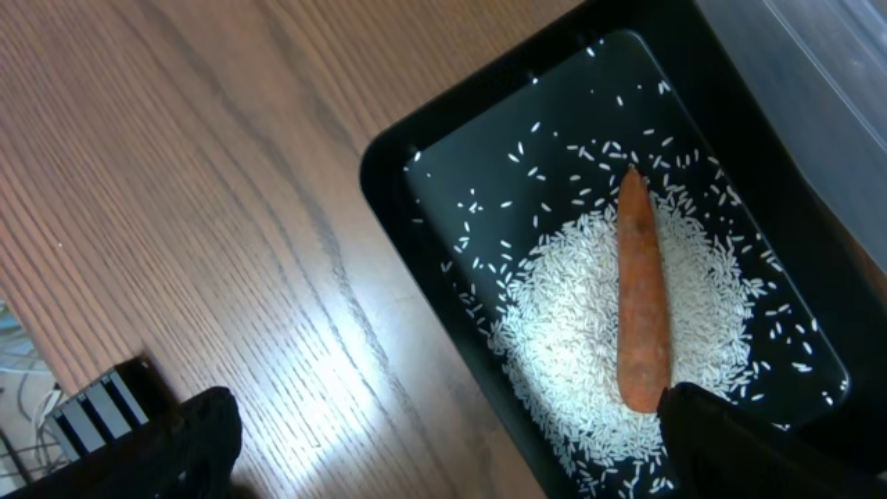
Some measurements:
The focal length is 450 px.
Suppose another picture is butted against this photo's right edge. Is the tray at <614, 49> nearer that shared border than the opposite edge?
Yes.

To line up the gripper with the rice at <556, 333>, which way, left or right, should the rice at <556, 333> be moved in the camera's view?
Left.

To tap the rice at <556, 333> on the edge nearest to the gripper, which edge should the gripper aim for, left or right as seen by the camera?
Left.

To keep the part of the tray at <614, 49> in the shot while discarding one half, left or right, which half goes?
Left.

